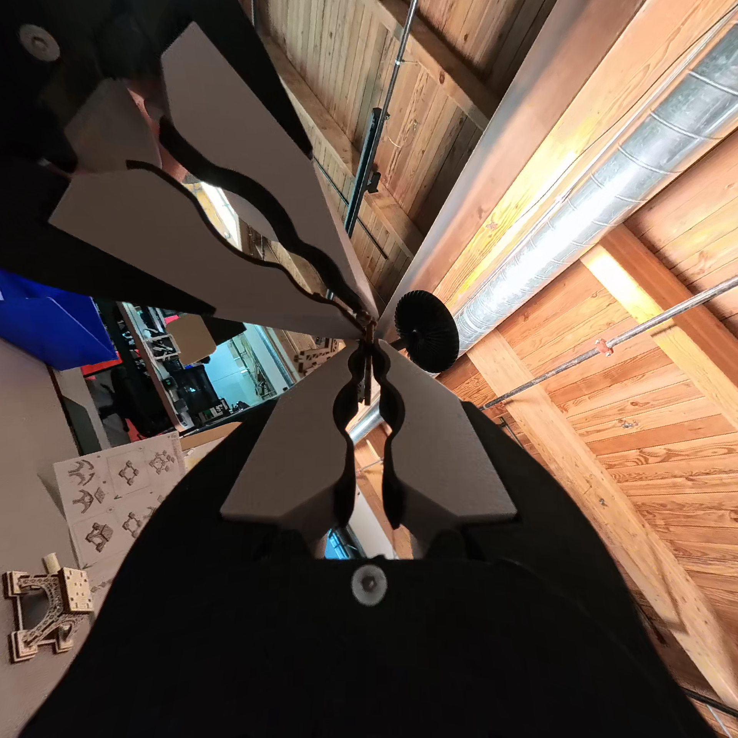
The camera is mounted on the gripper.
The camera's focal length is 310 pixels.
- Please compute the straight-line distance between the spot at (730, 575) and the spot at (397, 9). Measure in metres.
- Approx. 4.828 m
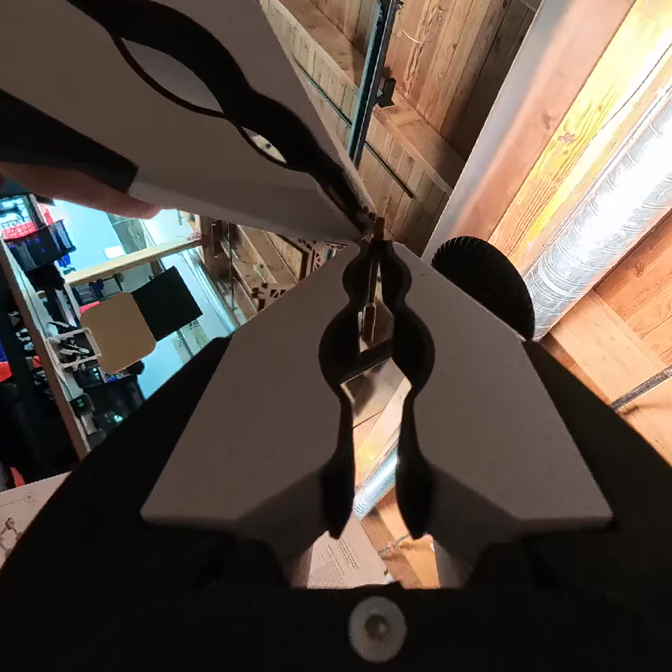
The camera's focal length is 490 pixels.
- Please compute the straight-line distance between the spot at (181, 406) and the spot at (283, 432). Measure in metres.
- Approx. 0.018 m
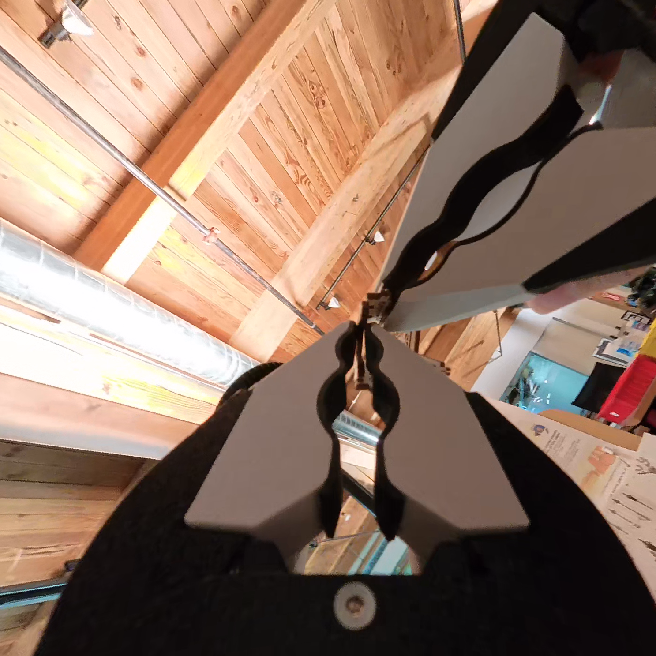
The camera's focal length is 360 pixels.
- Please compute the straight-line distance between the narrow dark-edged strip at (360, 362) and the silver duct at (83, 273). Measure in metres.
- Approx. 1.748 m
